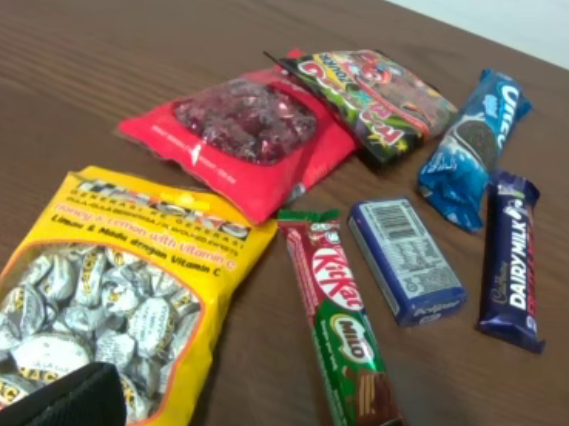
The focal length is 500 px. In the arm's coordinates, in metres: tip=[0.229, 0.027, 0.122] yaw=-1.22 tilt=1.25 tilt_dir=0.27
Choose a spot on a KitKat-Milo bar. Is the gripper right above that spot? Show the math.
KitKat-Milo bar: pixel (343, 327)
Spot straight below the gripper: below the image
Offset right in the image ≈ 0.029 m
Offset up in the image ≈ 0.089 m
Image right, in the arm's axes = (cos(yaw), sin(yaw)) = (cos(-1.22), sin(-1.22)) = (0.344, -0.939)
Image up, in the arm's axes = (-sin(yaw), cos(yaw)) = (0.939, 0.344)
Move = offset right · image right + offset up · image up = 0.029 · (0.344, -0.939) + 0.089 · (0.939, 0.344) = (0.094, 0.003) m
Target = tip + move = (0.229, 0.027) + (0.094, 0.003) = (0.323, 0.030) m
Length of the move = √(0.094² + 0.003²) = 0.094 m
Lined up (within 0.02 m)? 0.094 ≥ 0.02, so no
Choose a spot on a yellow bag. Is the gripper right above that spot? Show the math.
Yellow bag: pixel (85, 306)
Spot straight below the gripper: below the image
Offset right in the image ≈ -0.084 m
Offset up in the image ≈ 0.076 m
Image right, in the arm's axes = (cos(yaw), sin(yaw)) = (cos(-1.22), sin(-1.22)) = (0.344, -0.939)
Image up, in the arm's axes = (-sin(yaw), cos(yaw)) = (0.939, 0.344)
Move = offset right · image right + offset up · image up = -0.084 · (0.344, -0.939) + 0.076 · (0.939, 0.344) = (0.042, 0.105) m
Target = tip + move = (0.229, 0.027) + (0.042, 0.105) = (0.271, 0.132) m
Length of the move = √(0.042² + 0.105²) = 0.113 m
Lined up (within 0.02 m)? 0.113 ≥ 0.02, so no
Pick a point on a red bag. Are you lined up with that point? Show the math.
Red bag: pixel (239, 127)
Spot straight below the gripper: below the image
Offset right in the image ≈ -0.042 m
Offset up in the image ≈ 0.208 m
Image right, in the arm's axes = (cos(yaw), sin(yaw)) = (cos(-1.22), sin(-1.22)) = (0.344, -0.939)
Image up, in the arm's axes = (-sin(yaw), cos(yaw)) = (0.939, 0.344)
Move = offset right · image right + offset up · image up = -0.042 · (0.344, -0.939) + 0.208 · (0.939, 0.344) = (0.181, 0.111) m
Target = tip + move = (0.229, 0.027) + (0.181, 0.111) = (0.410, 0.138) m
Length of the move = √(0.181² + 0.111²) = 0.212 m
Lined up (within 0.02 m)? 0.212 ≥ 0.02, so no
